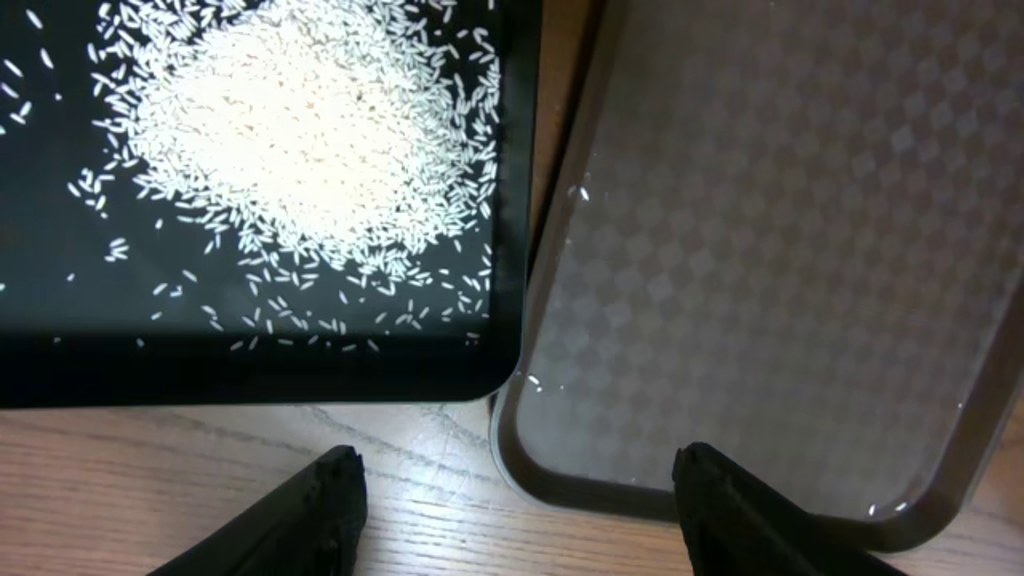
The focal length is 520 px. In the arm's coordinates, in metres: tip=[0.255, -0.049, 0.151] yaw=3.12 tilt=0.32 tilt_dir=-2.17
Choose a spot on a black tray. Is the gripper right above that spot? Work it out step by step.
Black tray: at (87, 368)
Where the gripper would land: (455, 297)
Error right in the image: about -0.159 m
Error up in the image: about -0.025 m
Image right, in the arm's axes = (cos(yaw), sin(yaw)) = (cos(3.12), sin(3.12)) = (-1.000, 0.022)
Image up, in the arm's axes = (-sin(yaw), cos(yaw)) = (-0.022, -1.000)
Move = error right * image right + error up * image up = -0.159 * (-1.000, 0.022) + (-0.025) * (-0.022, -1.000) = (0.160, 0.022) m
Target = tip + move = (0.255, -0.049) + (0.160, 0.022) = (0.415, -0.027) m
Distance to move = sqrt(0.160^2 + 0.022^2) = 0.162 m
Lined up (within 0.02 m)? 0.162 >= 0.02, so no
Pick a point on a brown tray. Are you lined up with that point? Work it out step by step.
Brown tray: at (776, 319)
Where the gripper would land: (455, 297)
Error right in the image: about 0.172 m
Error up in the image: about -0.016 m
Image right, in the arm's axes = (cos(yaw), sin(yaw)) = (cos(3.12), sin(3.12)) = (-1.000, 0.022)
Image up, in the arm's axes = (-sin(yaw), cos(yaw)) = (-0.022, -1.000)
Move = error right * image right + error up * image up = 0.172 * (-1.000, 0.022) + (-0.016) * (-0.022, -1.000) = (-0.172, 0.020) m
Target = tip + move = (0.255, -0.049) + (-0.172, 0.020) = (0.083, -0.029) m
Distance to move = sqrt((-0.172)^2 + 0.020^2) = 0.173 m
Lined up (within 0.02 m)? 0.173 >= 0.02, so no
